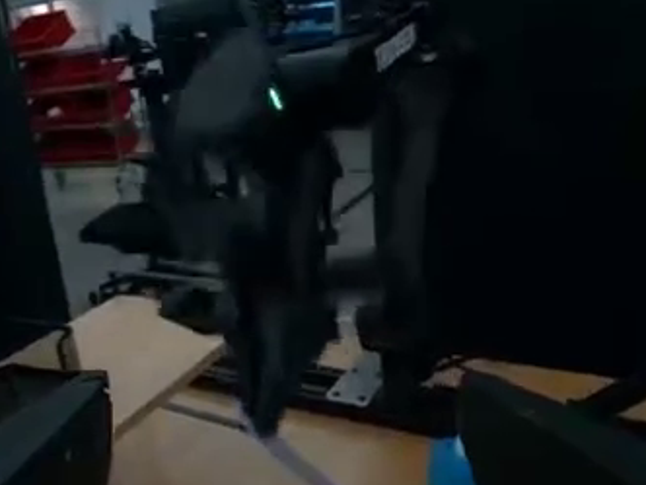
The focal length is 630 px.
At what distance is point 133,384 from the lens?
0.53 m

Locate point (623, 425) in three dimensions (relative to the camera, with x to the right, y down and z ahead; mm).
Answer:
(294, 182, 657)

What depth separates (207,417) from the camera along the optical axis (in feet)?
2.41

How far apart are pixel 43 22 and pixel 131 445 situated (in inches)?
186.80

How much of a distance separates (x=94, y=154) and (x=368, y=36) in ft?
14.49

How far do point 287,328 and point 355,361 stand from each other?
1.414 ft

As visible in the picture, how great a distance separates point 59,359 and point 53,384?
0.02 m

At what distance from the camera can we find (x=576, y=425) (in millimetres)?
87

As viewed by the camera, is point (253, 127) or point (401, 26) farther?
point (401, 26)

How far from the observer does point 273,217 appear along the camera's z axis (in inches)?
14.88

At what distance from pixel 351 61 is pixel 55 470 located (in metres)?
0.41

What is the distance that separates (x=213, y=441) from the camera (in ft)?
2.26

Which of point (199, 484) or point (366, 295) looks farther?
point (199, 484)

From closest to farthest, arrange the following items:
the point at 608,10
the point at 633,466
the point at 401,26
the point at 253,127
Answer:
1. the point at 633,466
2. the point at 253,127
3. the point at 401,26
4. the point at 608,10

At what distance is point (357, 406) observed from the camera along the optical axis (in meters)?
0.71

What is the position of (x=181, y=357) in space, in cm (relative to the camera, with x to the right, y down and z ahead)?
(-13.3, 10.8, 57.4)

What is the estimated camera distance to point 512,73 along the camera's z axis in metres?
0.95

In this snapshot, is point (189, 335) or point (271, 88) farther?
point (189, 335)

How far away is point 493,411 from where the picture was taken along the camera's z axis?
0.325 ft

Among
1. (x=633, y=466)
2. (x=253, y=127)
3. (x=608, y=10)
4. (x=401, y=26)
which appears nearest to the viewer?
(x=633, y=466)

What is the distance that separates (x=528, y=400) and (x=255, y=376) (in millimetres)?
306

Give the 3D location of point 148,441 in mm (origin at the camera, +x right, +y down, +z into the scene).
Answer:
(-201, 230, 695)

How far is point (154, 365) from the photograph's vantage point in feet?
1.83
